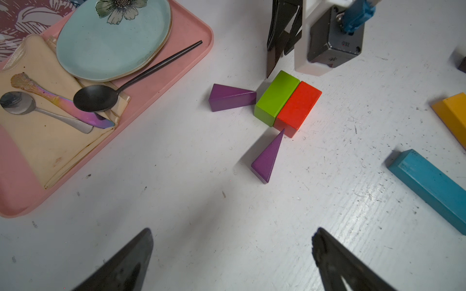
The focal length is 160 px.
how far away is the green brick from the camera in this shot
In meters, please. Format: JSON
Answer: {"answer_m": 0.205}
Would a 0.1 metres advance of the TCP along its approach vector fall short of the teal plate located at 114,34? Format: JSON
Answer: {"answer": true}
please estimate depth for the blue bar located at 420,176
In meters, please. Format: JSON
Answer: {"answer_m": 0.179}
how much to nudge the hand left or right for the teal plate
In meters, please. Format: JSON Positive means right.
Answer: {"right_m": -0.209}
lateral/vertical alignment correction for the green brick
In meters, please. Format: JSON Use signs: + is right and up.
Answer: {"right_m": 0.051, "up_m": 0.038}
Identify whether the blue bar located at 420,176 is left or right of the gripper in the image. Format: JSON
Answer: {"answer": "right"}
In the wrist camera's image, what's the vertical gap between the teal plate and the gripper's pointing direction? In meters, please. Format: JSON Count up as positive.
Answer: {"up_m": 0.116}
